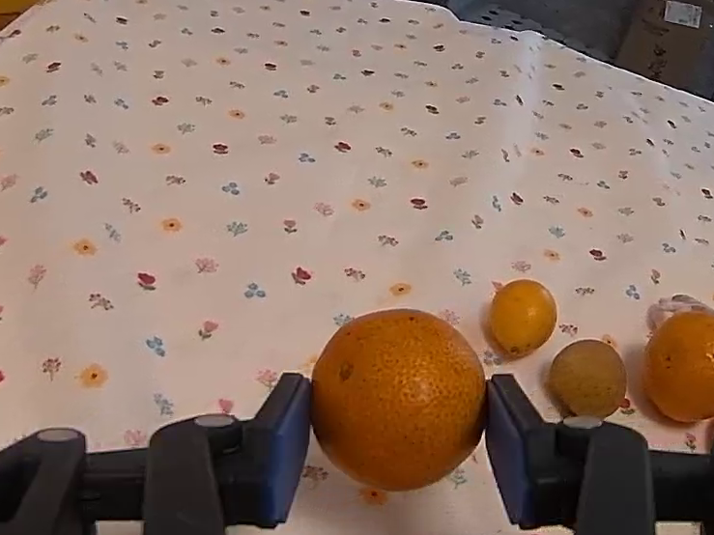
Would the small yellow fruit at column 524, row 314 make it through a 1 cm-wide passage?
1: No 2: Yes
1

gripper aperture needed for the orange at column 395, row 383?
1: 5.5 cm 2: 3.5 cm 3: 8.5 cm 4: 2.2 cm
2

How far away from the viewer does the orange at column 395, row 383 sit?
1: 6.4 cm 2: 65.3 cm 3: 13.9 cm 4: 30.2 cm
3

